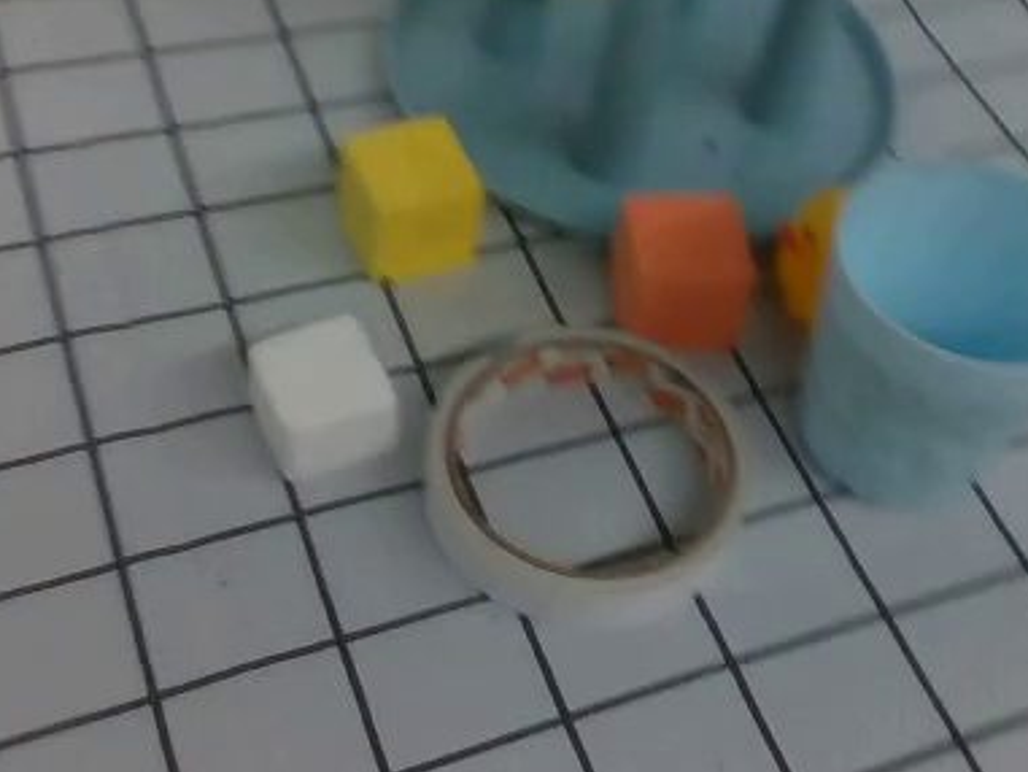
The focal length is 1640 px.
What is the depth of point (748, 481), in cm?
47.0
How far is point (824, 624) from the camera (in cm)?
45.7
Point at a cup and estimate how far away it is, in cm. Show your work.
Location: (969, 287)
Edges: (925, 502), (997, 170)
Size in pixels = √((997 − 925)² + (502 − 170)²) = 340 px
Physical size ≈ 9.9 cm
Depth = focal length × physical size ÷ size in pixels = 1640 × 9.9 ÷ 340 = 47.8 cm
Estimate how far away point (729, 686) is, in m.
0.44
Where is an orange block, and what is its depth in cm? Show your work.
Location: (683, 252)
Edges: (685, 195), (685, 346)
Size in pixels = 346 − 195 = 151 px
Physical size ≈ 4.7 cm
Depth = focal length × physical size ÷ size in pixels = 1640 × 4.7 ÷ 151 = 51.0 cm
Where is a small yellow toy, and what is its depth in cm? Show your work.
Location: (406, 176)
Edges: (392, 124), (429, 273)
Size in pixels = √((429 − 392)² + (273 − 124)²) = 154 px
Physical size ≈ 4.9 cm
Depth = focal length × physical size ÷ size in pixels = 1640 × 4.9 ÷ 154 = 52.2 cm
